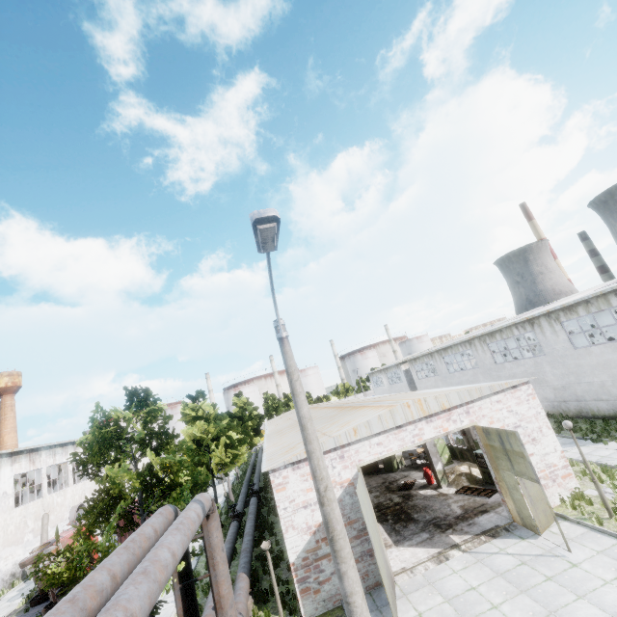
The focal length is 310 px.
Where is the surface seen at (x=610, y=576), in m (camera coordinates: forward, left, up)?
(8.82, -8.64, -7.68)

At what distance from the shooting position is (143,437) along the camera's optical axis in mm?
10570

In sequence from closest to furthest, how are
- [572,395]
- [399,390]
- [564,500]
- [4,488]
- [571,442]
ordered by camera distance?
1. [564,500]
2. [571,442]
3. [572,395]
4. [4,488]
5. [399,390]

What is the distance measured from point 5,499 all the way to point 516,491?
35.9 meters

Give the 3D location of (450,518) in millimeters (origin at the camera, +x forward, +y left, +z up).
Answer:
(14344, -6612, -9749)

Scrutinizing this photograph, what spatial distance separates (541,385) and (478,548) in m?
18.6

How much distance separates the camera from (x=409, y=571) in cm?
1155

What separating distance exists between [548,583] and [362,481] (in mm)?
5924

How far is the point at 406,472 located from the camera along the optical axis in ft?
72.9

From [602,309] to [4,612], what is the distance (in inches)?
1670

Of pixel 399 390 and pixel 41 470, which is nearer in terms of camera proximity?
pixel 41 470

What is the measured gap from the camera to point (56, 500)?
1190 inches

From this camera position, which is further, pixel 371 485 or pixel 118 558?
pixel 371 485

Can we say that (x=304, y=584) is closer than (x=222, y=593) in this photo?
No

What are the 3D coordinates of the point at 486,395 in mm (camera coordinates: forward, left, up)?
(14062, -8108, -3977)

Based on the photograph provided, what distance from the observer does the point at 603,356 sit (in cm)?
2023

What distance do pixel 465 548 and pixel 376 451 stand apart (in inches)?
187

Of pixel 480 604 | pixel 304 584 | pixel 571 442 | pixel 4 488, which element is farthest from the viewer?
pixel 4 488

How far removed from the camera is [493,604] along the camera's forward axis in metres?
9.08

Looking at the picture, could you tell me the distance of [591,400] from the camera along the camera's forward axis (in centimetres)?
2167

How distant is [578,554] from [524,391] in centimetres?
613

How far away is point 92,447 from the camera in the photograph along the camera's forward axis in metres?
9.64

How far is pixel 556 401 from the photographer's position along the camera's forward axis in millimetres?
24281
